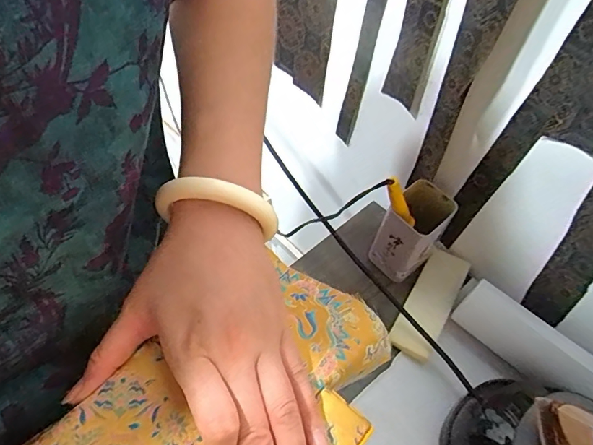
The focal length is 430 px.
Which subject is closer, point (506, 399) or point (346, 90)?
point (506, 399)

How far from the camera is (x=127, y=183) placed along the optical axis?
22.1 centimetres

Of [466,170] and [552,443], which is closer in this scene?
[552,443]

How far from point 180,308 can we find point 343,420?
109 mm

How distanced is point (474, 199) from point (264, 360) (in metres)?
0.399

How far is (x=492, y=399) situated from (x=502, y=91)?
31.5 centimetres

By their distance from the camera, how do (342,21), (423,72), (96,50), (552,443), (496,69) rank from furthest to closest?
(342,21), (423,72), (496,69), (552,443), (96,50)

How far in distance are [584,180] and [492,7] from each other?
17.9 cm

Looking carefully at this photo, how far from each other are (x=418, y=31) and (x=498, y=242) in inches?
10.35

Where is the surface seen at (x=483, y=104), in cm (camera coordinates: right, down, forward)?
(19.3, -12.3, 46.4)

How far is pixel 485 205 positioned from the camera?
0.528 m

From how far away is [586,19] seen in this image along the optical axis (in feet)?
1.149

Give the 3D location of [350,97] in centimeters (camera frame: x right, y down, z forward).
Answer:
(7.2, -16.9, 58.9)

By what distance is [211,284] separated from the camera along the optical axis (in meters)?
0.236

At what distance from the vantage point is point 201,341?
221 millimetres

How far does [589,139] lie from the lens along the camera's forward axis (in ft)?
1.295

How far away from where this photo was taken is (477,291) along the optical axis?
52.6 cm

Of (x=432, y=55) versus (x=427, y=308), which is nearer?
(x=432, y=55)

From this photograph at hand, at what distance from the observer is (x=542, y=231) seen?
19.10 inches

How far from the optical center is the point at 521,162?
46.1cm

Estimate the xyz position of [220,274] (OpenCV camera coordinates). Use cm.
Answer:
(-4.3, 2.9, 24.0)

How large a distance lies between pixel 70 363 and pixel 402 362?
0.375m

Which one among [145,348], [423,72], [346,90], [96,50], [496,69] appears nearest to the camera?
[96,50]
